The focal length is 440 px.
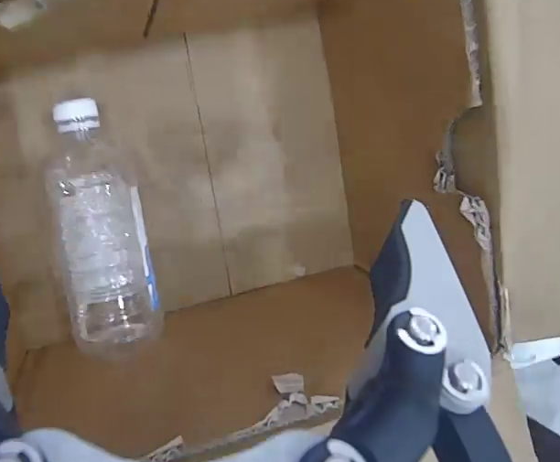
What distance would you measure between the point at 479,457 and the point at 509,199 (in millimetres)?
197

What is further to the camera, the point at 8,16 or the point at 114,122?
the point at 114,122

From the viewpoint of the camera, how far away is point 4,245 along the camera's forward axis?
11.98 inches

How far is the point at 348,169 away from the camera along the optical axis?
15.02 inches

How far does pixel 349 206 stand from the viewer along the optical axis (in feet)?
1.308

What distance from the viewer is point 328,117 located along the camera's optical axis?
37.7 cm

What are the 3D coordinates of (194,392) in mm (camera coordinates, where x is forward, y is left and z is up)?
(270, 51, -98)

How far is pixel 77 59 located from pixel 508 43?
0.270 meters

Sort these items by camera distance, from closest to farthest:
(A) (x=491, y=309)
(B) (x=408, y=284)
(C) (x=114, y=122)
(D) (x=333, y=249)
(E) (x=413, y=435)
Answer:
(E) (x=413, y=435) < (B) (x=408, y=284) < (A) (x=491, y=309) < (C) (x=114, y=122) < (D) (x=333, y=249)

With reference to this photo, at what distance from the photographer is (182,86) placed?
1.072 feet

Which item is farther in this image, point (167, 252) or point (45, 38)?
point (167, 252)

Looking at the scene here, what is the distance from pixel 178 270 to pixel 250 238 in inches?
2.60

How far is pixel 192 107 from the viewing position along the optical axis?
13.14 inches

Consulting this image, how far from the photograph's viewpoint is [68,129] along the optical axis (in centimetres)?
26.7

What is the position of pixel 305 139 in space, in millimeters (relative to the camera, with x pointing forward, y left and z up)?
(374, -21, 76)

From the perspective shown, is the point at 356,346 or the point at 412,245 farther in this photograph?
the point at 356,346

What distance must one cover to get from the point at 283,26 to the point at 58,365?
12.43 inches

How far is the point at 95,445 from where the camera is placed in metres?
0.230

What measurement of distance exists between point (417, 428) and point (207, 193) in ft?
0.963

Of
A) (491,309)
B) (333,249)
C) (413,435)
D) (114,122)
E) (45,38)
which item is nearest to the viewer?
(413,435)

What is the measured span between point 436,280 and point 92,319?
0.258 m

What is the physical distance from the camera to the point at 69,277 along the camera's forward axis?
0.972ft

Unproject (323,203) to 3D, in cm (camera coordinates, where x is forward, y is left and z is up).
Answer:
(39.4, -3.7, 2.4)
